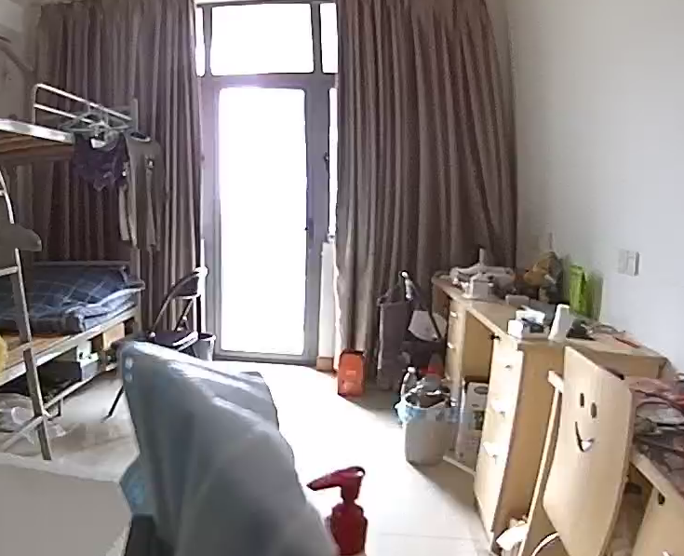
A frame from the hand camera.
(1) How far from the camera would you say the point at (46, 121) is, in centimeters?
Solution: 252.7 centimeters
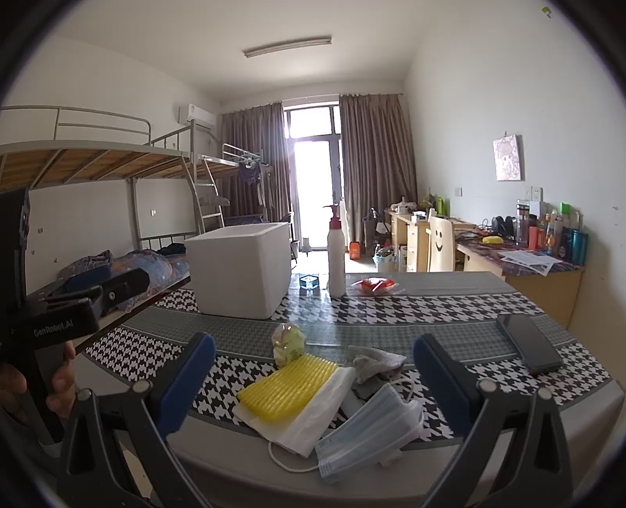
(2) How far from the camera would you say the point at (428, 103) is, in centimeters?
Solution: 225.7 centimeters
